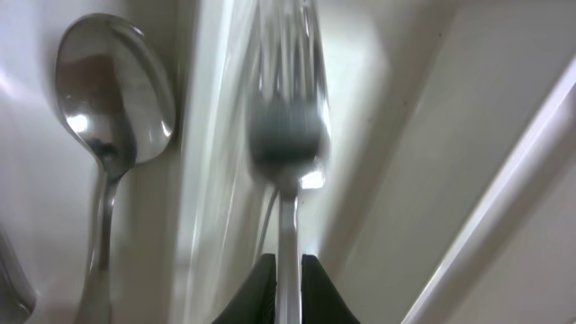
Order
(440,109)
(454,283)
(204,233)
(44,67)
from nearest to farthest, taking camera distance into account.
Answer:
(44,67) < (440,109) < (204,233) < (454,283)

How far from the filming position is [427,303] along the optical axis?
0.211 meters

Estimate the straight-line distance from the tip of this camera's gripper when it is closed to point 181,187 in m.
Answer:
0.067

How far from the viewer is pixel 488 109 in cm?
11.3

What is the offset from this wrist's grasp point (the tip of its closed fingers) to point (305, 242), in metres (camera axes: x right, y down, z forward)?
(0.012, 0.012, 0.071)

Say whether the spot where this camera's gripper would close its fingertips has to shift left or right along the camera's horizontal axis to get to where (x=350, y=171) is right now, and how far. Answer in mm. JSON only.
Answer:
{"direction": "right", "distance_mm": 33}

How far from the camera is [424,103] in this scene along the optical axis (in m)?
0.132

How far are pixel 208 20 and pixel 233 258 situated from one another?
0.392ft

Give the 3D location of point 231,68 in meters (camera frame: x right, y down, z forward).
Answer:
(-0.021, -0.036, 0.113)

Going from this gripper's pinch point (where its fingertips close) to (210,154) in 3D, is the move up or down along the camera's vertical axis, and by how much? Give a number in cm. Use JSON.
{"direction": "up", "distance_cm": 3.8}

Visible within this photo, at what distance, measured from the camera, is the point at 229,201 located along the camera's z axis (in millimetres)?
144

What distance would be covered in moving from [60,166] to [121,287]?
0.257 feet

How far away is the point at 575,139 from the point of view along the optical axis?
15.4 cm

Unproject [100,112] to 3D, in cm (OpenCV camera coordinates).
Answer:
(-6.7, -1.8, 10.5)

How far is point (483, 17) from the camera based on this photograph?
4.48 inches

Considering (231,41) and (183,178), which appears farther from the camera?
(183,178)

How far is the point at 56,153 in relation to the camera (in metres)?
0.120

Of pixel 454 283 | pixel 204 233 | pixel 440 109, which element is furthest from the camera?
pixel 454 283

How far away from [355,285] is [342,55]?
0.131m

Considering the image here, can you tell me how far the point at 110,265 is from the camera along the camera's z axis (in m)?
0.153

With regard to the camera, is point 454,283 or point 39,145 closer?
point 39,145

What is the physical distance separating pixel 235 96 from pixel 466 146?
9.7 centimetres

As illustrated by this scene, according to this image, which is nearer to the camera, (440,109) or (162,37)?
(162,37)

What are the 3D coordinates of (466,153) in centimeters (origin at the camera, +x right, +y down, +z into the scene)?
(7.5, -0.3, 12.0)

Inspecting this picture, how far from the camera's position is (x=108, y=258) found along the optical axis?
0.494 feet

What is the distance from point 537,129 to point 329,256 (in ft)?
0.423

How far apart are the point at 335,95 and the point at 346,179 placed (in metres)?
0.044
